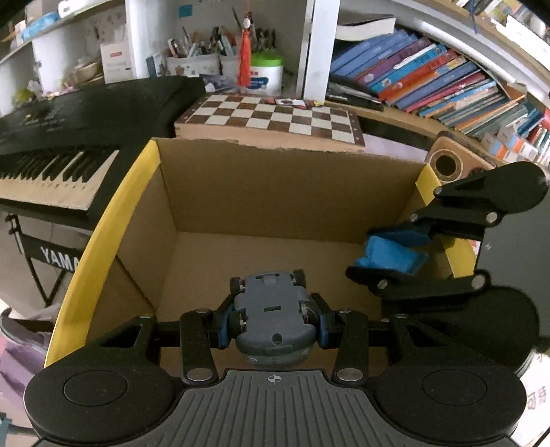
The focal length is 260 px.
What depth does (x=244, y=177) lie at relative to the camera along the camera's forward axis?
209 millimetres

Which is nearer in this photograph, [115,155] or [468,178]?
[468,178]

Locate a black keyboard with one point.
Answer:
[62,144]

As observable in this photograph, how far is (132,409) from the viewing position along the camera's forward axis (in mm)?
42

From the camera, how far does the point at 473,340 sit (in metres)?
0.077

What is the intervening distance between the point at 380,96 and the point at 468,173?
26.1cm

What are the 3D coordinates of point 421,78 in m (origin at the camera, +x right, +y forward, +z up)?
(0.310, 0.407, 0.340)

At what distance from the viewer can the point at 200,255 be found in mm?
252

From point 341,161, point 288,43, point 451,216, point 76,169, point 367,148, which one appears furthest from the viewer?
point 288,43

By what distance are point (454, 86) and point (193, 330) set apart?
0.645m

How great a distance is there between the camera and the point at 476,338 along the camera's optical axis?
7.6 centimetres

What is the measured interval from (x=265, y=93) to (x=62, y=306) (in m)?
0.520

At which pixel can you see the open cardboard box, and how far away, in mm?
[241,179], 211 mm

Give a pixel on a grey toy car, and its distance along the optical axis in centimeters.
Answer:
(272, 309), 11.9 centimeters

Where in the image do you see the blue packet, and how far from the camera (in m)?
[388, 253], 0.170 m

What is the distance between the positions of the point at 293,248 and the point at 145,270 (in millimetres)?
148

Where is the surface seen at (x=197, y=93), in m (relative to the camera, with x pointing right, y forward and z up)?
(-0.149, 0.418, 0.275)

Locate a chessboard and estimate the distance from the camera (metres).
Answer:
(272, 117), 0.360 metres

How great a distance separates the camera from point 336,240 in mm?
271

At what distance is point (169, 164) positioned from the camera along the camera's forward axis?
19.8 cm

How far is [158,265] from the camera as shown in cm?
21.2

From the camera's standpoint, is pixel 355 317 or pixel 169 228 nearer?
pixel 355 317
